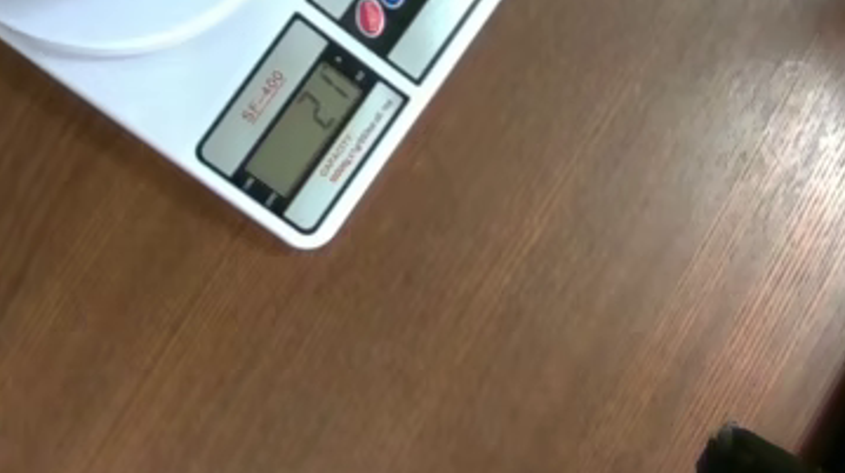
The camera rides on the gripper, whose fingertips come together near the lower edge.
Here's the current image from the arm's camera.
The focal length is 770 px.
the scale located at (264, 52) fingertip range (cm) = 21.9
